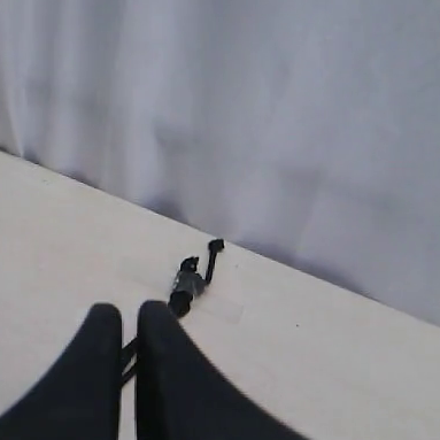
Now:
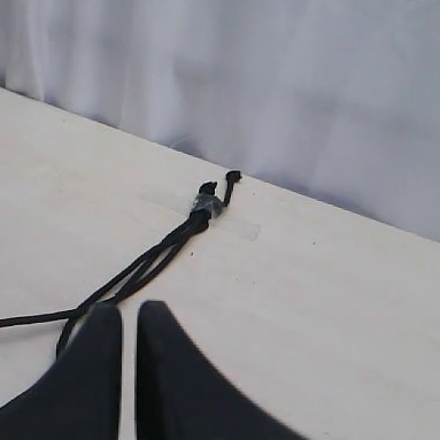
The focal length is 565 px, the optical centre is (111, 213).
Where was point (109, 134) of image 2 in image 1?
[90, 196]
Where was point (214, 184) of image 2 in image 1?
[195, 259]
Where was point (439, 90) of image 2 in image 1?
[424, 173]
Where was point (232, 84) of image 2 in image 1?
[214, 153]
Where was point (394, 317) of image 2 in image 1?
[380, 415]
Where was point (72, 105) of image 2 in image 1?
[52, 162]
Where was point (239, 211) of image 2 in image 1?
[222, 288]
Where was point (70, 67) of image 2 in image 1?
[49, 125]
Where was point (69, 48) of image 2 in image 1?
[48, 108]
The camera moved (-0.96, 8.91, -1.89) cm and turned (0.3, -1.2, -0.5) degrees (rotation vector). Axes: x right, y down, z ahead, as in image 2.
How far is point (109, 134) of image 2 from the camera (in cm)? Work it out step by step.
In image 1: (90, 196)
Lens distortion: small
Corrected for the turn = (90, 196) rotated by (-0.3, 1.2, 0.5) degrees = (102, 199)
Disparity in y = 199 - 134 = 65 px
Pixels from centre = 199 - 213 = -14 px
Depth = (focal length * move down - pixels from centre * move ahead) / disparity = (565 * 8.91 - (-14) * (-1.89)) / 65 = (5034.15 - 26.46) / 65 = 5007.69 / 65 = 77.0 cm
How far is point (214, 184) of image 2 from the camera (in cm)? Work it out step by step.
In image 1: (195, 259)
Lens distortion: small
Corrected for the turn = (195, 259) rotated by (-0.3, 1.2, 0.5) degrees = (207, 263)
Disparity in y = 263 - 184 = 79 px
Pixels from centre = 263 - 213 = 50 px
Depth = (focal length * move down - pixels from centre * move ahead) / disparity = (565 * 8.91 - 50 * (-1.89)) / 79 = (5034.15 - (-94.5)) / 79 = 5128.65 / 79 = 64.9 cm
